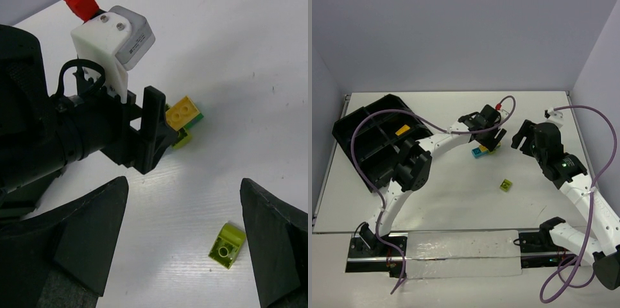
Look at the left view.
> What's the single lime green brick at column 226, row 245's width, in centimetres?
3.5 centimetres
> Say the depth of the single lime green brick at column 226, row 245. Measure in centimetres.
33.3 centimetres
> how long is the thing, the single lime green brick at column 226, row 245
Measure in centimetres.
5.5 centimetres
